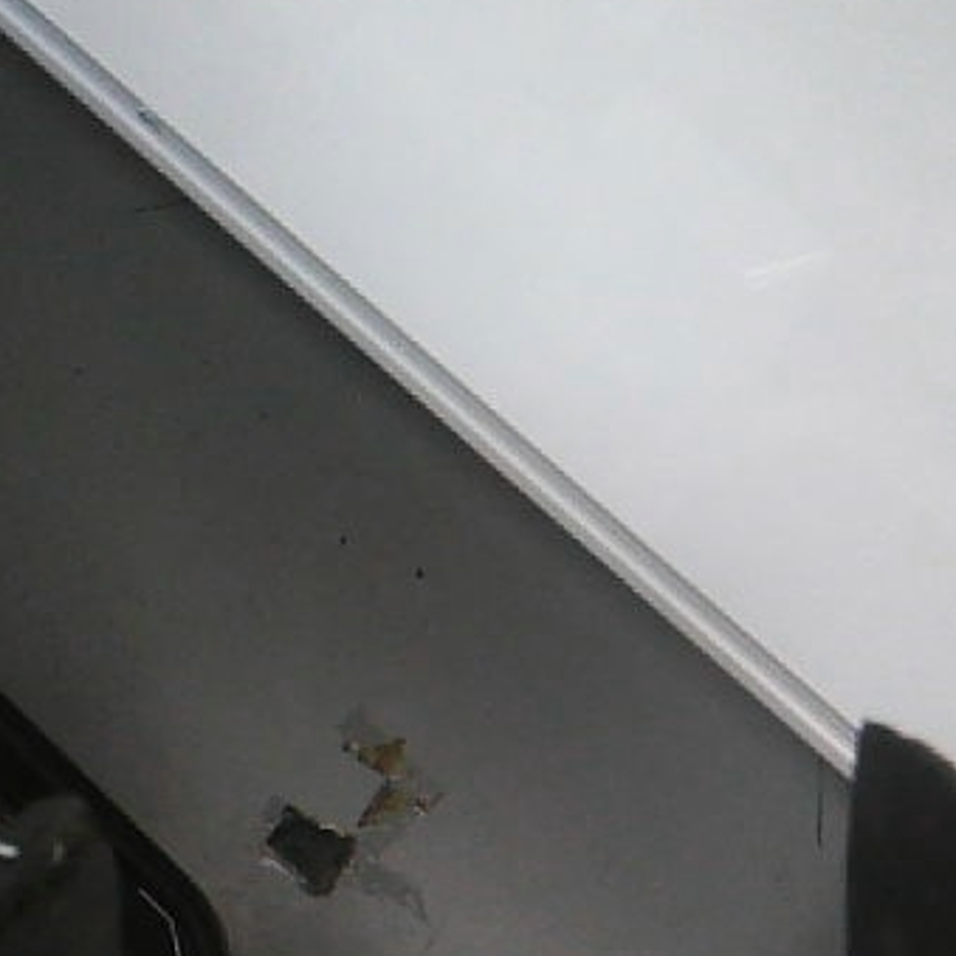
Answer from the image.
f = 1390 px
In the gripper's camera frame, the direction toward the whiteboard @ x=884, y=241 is up.
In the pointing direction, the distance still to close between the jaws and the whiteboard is 10.1 in.
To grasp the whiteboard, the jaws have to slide right.
